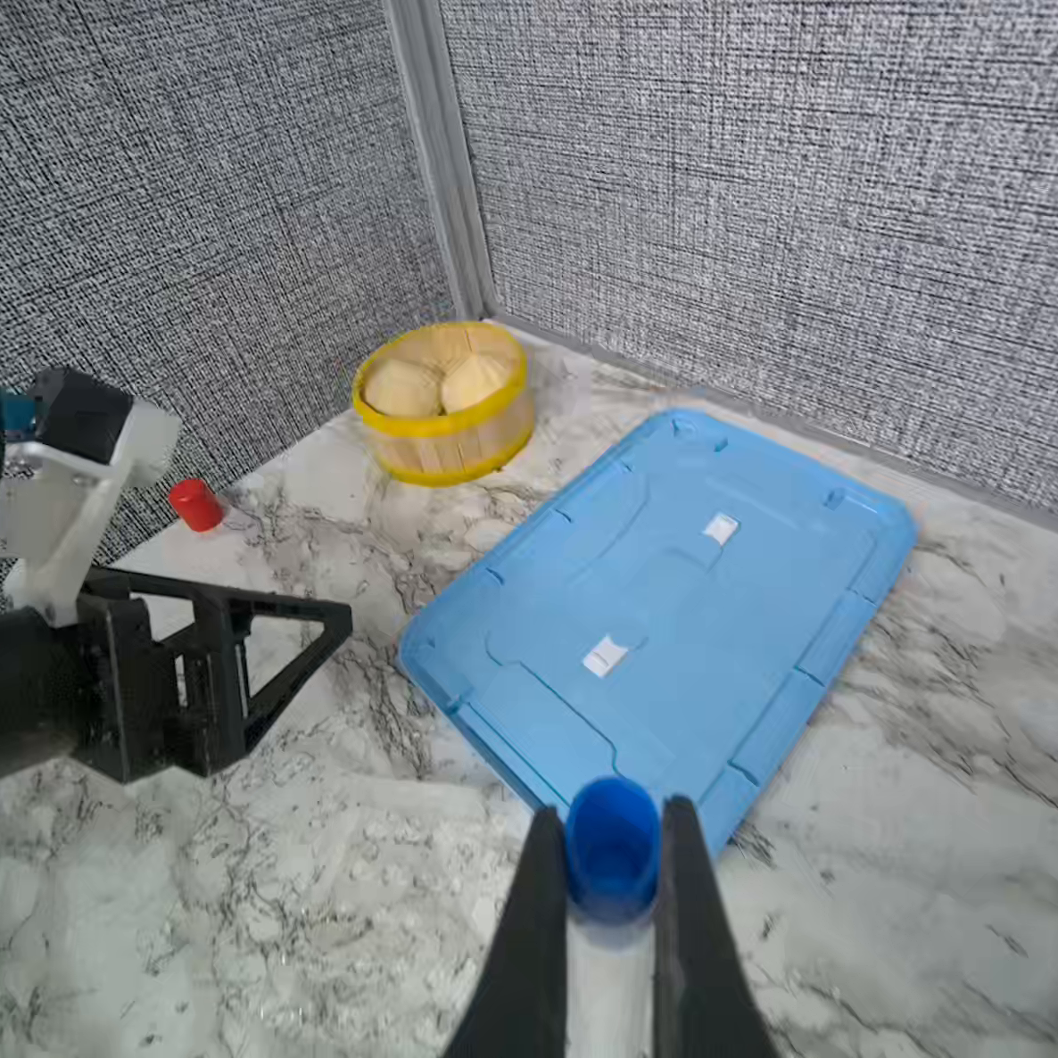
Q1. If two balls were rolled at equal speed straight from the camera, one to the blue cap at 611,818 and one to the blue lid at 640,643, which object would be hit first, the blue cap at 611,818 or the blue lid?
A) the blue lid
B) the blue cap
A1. B) the blue cap

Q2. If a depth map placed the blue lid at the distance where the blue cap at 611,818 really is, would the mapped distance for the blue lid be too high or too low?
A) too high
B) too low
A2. B) too low

